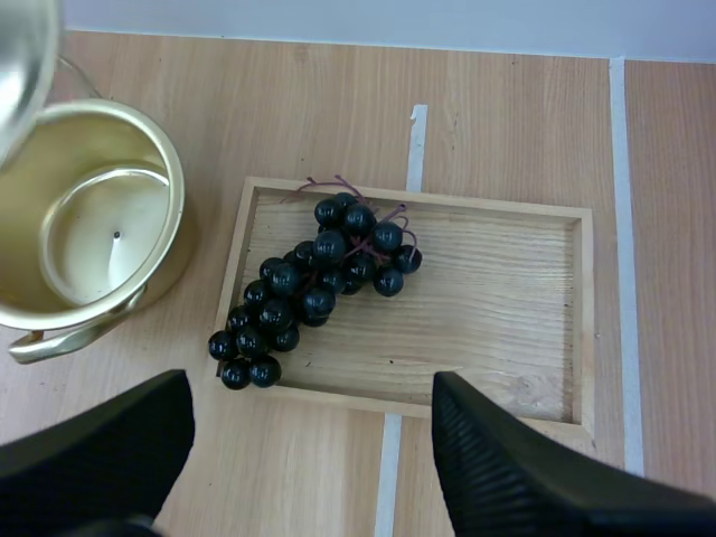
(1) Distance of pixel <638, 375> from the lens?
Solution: Maybe 30.6 centimeters.
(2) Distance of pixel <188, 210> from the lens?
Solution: Maybe 33.8 centimeters.
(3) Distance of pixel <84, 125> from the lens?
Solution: Maybe 31.9 centimeters.
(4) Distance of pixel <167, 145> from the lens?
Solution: Maybe 29.2 centimeters.
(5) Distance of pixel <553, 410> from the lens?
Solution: Maybe 29.7 centimeters.
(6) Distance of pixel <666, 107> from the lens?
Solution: Maybe 35.6 centimeters.
